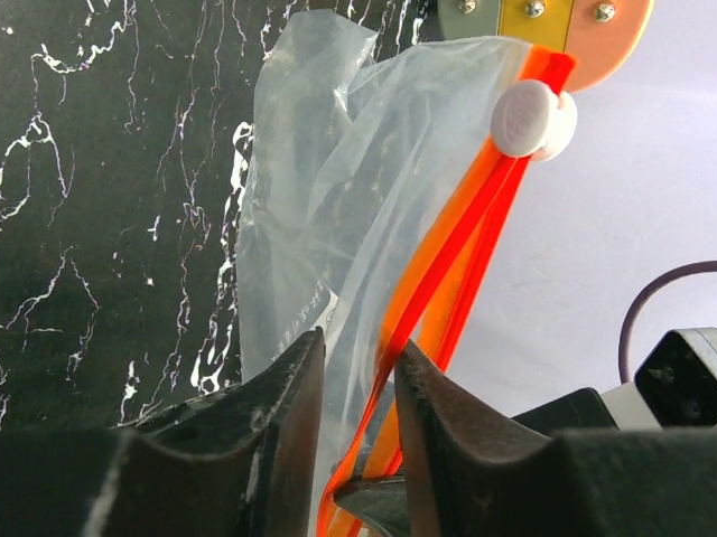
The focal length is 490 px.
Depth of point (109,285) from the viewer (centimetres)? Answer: ~27.7 centimetres
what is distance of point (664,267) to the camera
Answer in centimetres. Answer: ~75.4 centimetres
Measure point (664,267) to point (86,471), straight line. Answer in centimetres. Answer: ~87.9 centimetres
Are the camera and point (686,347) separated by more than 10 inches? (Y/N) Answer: N
